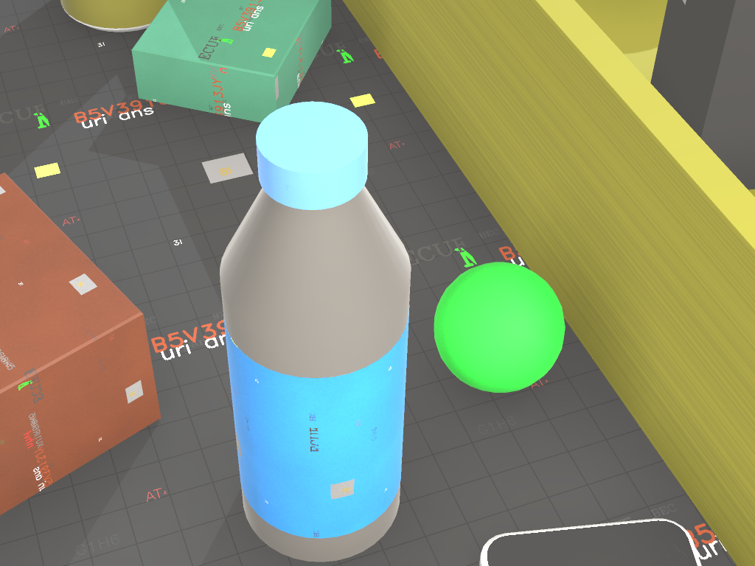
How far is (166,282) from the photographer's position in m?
0.536

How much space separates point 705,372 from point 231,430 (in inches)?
6.87

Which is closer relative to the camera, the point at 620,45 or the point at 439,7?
the point at 439,7

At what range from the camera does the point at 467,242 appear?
1.823 feet

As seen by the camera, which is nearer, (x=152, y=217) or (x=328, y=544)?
(x=328, y=544)

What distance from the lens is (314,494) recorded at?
1.363 feet

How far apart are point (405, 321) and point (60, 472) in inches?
6.15

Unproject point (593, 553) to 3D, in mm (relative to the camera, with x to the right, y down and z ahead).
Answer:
(73, 92, 439)

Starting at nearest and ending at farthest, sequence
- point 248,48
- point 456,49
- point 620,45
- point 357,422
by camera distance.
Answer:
point 357,422 → point 456,49 → point 248,48 → point 620,45

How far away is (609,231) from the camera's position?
0.468m

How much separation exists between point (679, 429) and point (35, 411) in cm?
22.4

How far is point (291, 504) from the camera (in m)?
0.421

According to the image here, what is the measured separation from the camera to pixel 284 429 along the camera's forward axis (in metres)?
0.393

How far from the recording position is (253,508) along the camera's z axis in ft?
1.446

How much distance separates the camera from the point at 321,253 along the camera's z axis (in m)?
0.352

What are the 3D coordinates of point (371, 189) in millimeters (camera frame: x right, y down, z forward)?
(-3, -42, 578)

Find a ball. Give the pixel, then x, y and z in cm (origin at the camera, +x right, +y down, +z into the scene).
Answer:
(499,327), at (4.4, 1.6, 46.3)

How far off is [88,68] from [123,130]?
5.3 centimetres
